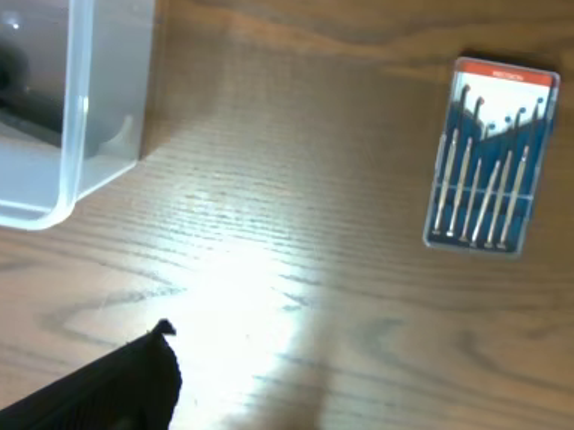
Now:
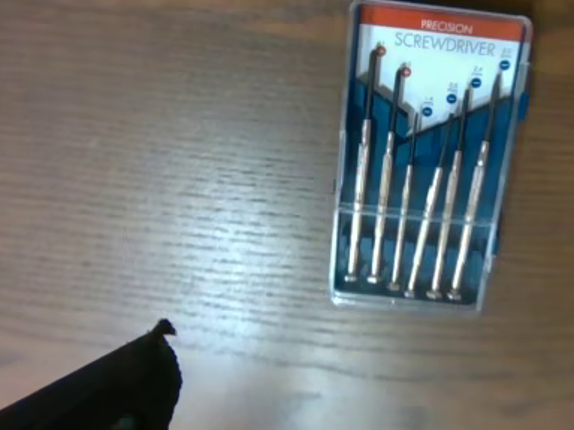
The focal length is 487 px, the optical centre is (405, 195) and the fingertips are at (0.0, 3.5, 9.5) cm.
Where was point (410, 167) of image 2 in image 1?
[480, 160]
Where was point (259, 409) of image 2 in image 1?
[356, 332]
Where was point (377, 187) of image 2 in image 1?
[459, 171]
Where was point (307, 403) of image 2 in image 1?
[392, 328]
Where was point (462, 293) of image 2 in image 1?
[507, 244]
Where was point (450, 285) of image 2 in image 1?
[499, 239]
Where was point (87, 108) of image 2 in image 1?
[275, 115]
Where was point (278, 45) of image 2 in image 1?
[404, 81]
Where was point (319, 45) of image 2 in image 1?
[429, 82]
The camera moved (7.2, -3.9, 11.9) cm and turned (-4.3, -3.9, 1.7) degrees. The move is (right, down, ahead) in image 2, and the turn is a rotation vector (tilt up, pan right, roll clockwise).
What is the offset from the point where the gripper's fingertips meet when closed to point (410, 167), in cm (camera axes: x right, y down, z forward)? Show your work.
In image 1: (480, 160)
Lens distortion: small
With the camera's turn undone = (480, 160) rotated by (4.3, 3.9, -1.7) degrees = (513, 120)
Parallax in x = 513 - 410 = 103 px
Pixels from centre = 513 - 405 = 108 px
Depth = (focal length * move right - pixels from centre * move ahead) / parallax = (487 * 7.2 - 108 * 11.9) / 103 = (3506.4 - 1285.2) / 103 = 2221.2 / 103 = 21.6 cm
Right of the camera = (x - centre x) * depth / focal length = (410 - 405) * 21.6 / 487 = 0.2 cm
Down from the camera = (y - centre y) * depth / focal length = (167 - 195) * 21.6 / 487 = -1.2 cm
From the fingertips = (right, down, depth) - fingertips = (0.2, -1.2, 21.6) - (0.0, 3.5, 9.5) = (0.2, -4.7, 12.1) cm
Is that point where the fingertips would close? no
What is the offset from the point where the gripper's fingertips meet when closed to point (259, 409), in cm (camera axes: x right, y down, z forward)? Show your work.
In image 1: (356, 332)
Lens distortion: small
With the camera's turn undone = (356, 332) rotated by (4.3, 3.9, -1.7) degrees = (393, 294)
Parallax in x = 393 - 259 = 134 px
Pixels from centre = 393 - 405 = -12 px
Depth = (focal length * move right - pixels from centre * move ahead) / parallax = (487 * 7.2 - (-12) * 11.9) / 134 = (3506.4 - (-142.8)) / 134 = 3649.2 / 134 = 27.2 cm
Right of the camera ≈ -8.2 cm
Down from the camera ≈ 12.1 cm
From the fingertips = (right, down, depth) - fingertips = (-8.2, 12.1, 27.2) - (0.0, 3.5, 9.5) = (-8.2, 8.6, 17.7) cm
Is that point where the fingertips would close? no
